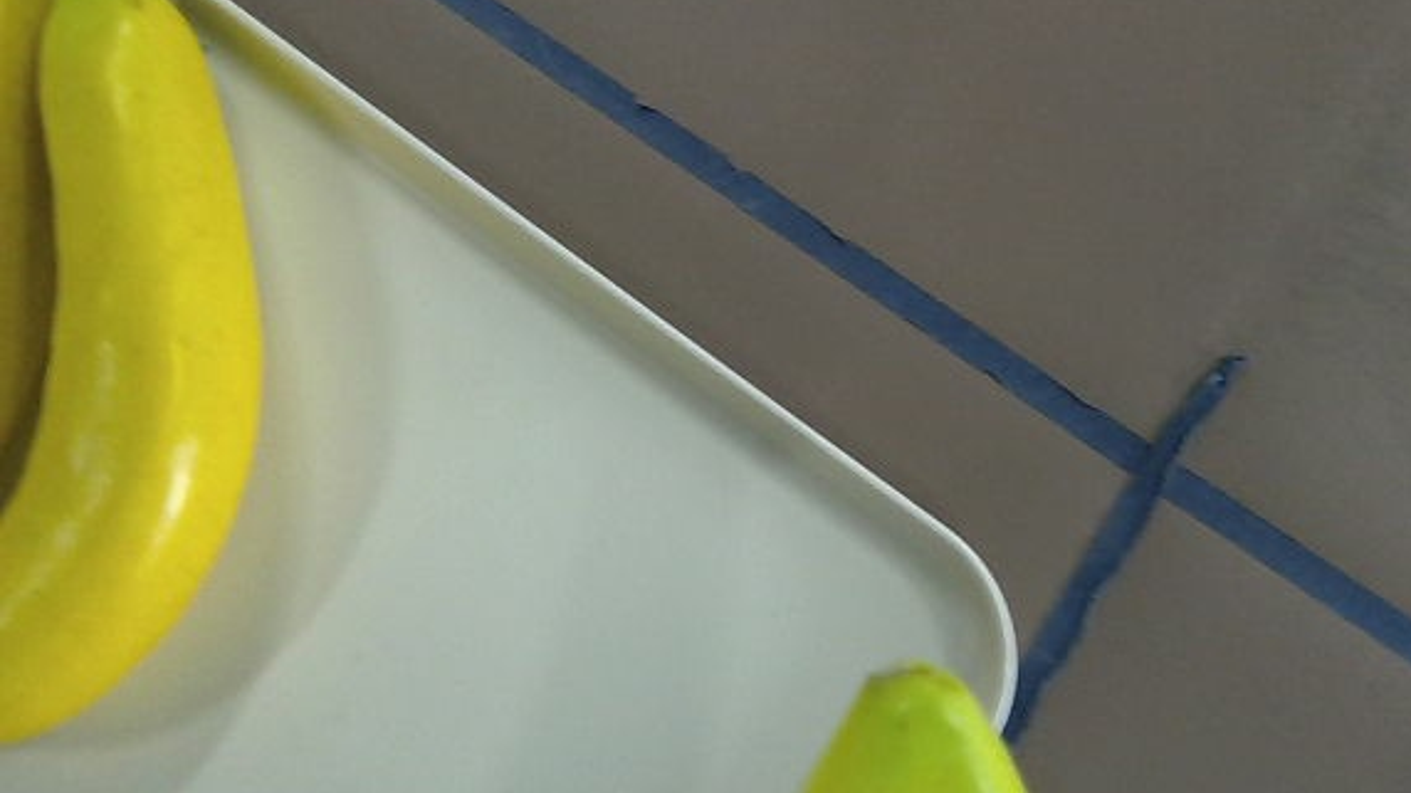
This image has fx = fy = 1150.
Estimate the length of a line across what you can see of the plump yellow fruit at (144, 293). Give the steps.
Real size ≈ 16.8 cm
Endpoints: (111, 687), (170, 3)
Size in the image = sqrt((170 - 111)^2 + (687 - 3)^2) = 687 px
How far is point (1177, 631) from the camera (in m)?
0.288
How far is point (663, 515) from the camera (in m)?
0.286
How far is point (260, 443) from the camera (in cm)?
28.7
